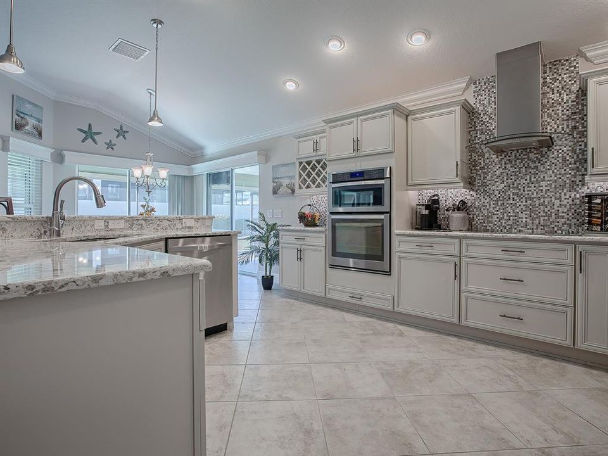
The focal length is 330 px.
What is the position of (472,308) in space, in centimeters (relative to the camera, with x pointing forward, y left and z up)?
(286, -145, -69)

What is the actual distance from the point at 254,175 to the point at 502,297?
431 centimetres

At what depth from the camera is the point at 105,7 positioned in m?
3.39

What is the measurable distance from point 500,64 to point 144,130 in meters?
6.11

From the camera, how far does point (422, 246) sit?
3.16m

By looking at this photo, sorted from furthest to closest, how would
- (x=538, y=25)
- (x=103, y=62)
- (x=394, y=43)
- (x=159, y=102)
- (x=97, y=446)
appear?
(x=159, y=102) > (x=103, y=62) > (x=394, y=43) > (x=538, y=25) > (x=97, y=446)

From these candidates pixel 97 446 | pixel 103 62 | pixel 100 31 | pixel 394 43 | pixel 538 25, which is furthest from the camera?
pixel 103 62

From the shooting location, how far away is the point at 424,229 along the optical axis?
353 cm

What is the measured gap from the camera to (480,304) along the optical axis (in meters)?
2.81

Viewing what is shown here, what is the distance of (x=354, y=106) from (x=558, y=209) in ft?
8.42

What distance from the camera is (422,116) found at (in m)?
3.43

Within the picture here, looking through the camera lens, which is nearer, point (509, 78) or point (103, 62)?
point (509, 78)

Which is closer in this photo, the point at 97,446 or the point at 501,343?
the point at 97,446

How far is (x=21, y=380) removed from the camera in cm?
65

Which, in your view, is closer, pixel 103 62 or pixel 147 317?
pixel 147 317

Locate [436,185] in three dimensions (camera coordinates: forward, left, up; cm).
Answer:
(334, -133, 43)

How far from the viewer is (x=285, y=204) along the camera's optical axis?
5.26 m

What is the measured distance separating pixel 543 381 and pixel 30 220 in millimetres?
3498

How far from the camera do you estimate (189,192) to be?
725 centimetres

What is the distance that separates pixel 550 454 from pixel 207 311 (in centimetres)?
245

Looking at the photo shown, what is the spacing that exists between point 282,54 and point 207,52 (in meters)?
0.95

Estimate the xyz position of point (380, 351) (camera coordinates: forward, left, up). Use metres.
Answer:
(2.63, -0.61, -0.98)

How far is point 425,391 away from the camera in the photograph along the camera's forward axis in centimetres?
202
